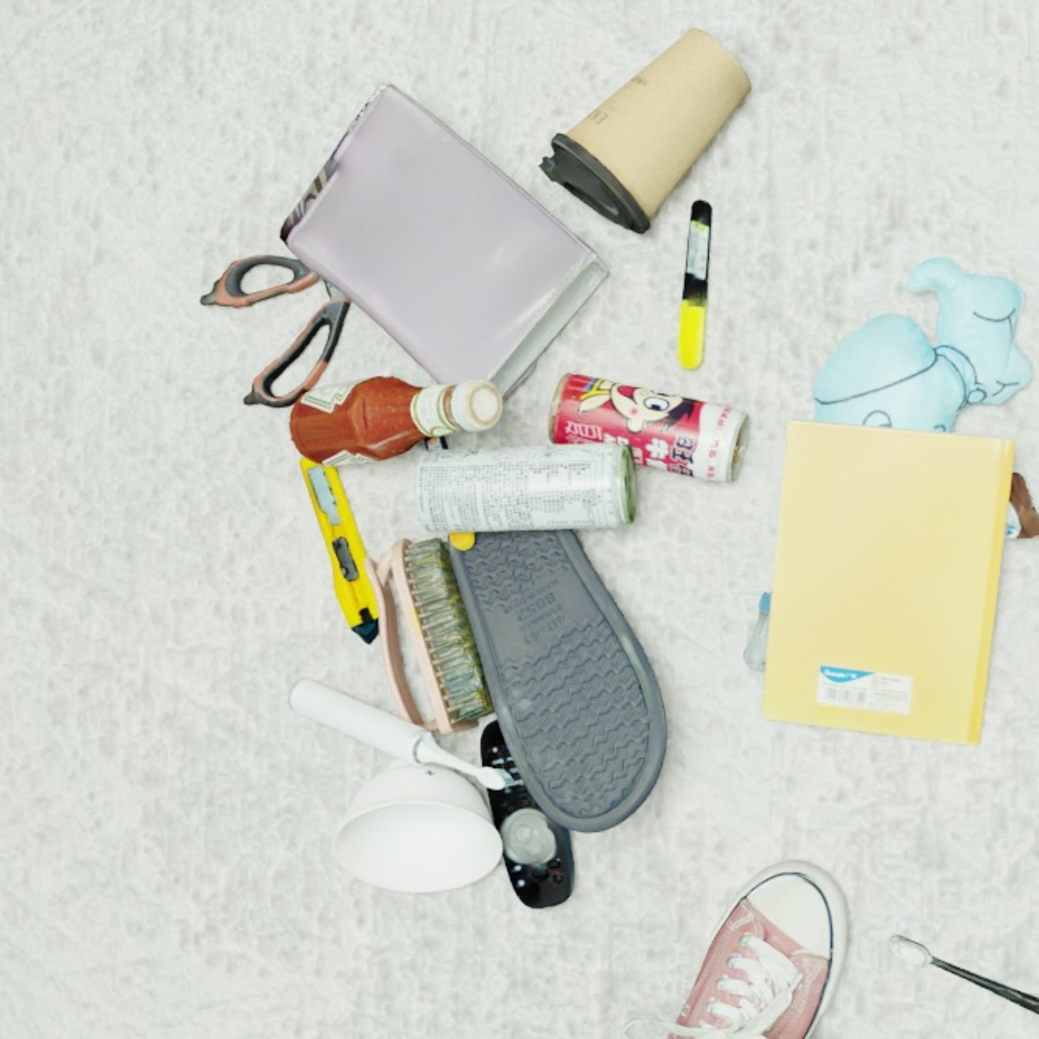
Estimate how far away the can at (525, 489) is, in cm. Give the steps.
Edges: (414, 490), (635, 483)
Real span parallel to the image plane: about 15.1 cm
Apparent span = sqrt((635 - 414)^2 + (490 - 483)^2) = 221 px
Focal length: about 1430 px
Distance from the camera = focal length * real span / apparent span = 1430 * 15.1 / 221 = 97.7 cm
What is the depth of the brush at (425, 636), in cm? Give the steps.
Edges: (400, 540), (455, 732)
Real span parallel to the image plane: about 14.4 cm
Apparent span = sqrt((455 - 400)^2 + (732 - 540)^2) = 200 px
Distance from the camera = focal length * real span / apparent span = 1430 * 14.4 / 200 = 103.0 cm
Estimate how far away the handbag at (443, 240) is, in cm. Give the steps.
Edges: (329, 157), (553, 339)
Real span parallel to the image plane: about 20.7 cm
Apparent span = sqrt((553 - 329)^2 + (339 - 157)^2) = 289 px
Distance from the camera = focal length * real span / apparent span = 1430 * 20.7 / 289 = 102.4 cm
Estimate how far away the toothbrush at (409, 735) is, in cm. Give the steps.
Edges: (290, 691), (505, 785)
Real span parallel to the image plane: about 16.5 cm
Apparent span = sqrt((505 - 290)^2 + (785 - 691)^2) = 235 px
Distance from the camera = focal length * real span / apparent span = 1430 * 16.5 / 235 = 100.4 cm
